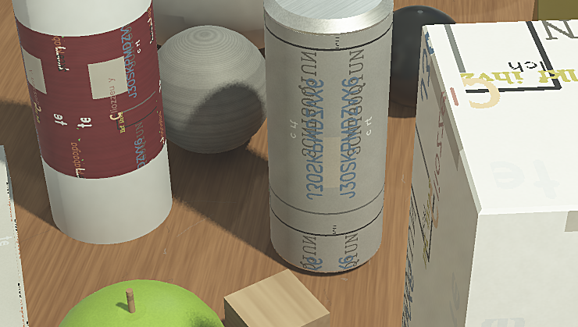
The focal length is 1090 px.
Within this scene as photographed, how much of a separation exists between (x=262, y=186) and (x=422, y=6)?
0.134 m

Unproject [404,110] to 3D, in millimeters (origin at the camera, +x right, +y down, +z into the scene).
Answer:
(65, -30, 610)

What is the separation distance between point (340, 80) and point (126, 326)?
0.426 ft

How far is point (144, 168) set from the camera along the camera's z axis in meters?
0.507

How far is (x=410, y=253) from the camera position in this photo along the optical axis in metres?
0.302

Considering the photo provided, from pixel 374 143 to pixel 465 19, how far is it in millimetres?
253

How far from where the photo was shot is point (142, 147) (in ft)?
1.640

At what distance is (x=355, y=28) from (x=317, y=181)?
0.075 metres

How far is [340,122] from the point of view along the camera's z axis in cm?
44.9

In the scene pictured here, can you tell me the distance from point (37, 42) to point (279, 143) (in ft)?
0.363

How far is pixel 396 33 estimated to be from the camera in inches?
22.79

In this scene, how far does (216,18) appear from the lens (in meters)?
0.591

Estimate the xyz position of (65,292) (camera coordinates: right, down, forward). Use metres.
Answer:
(-0.102, 0.059, 0.497)

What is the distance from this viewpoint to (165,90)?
0.542m

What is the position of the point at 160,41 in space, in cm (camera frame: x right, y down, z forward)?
(-7.4, -7.0, 62.7)

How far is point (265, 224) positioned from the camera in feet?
1.749

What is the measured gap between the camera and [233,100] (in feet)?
1.770
